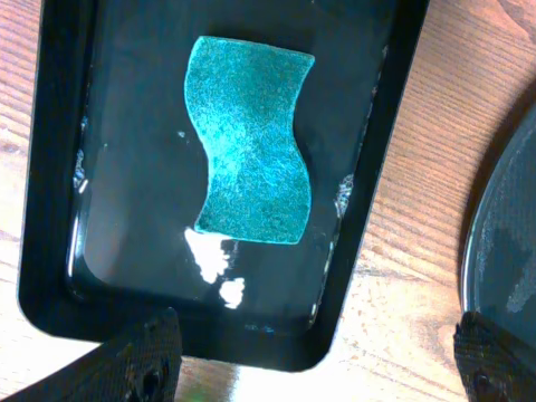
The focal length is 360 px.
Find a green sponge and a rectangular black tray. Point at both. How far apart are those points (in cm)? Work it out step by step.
Green sponge: at (245, 78), depth ≈ 20.7 cm
Rectangular black tray: at (116, 44), depth ≈ 21.4 cm
Gap across the image ≈ 8.2 cm
Depth gap = 21.4 − 20.7 = 0.7 cm
Total distance = √(gap across the image² + depth gap²) = √(8.2² + 0.7²) = 8.2 cm
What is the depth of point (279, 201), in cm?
22.1
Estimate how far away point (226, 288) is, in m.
0.26
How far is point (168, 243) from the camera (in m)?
0.24
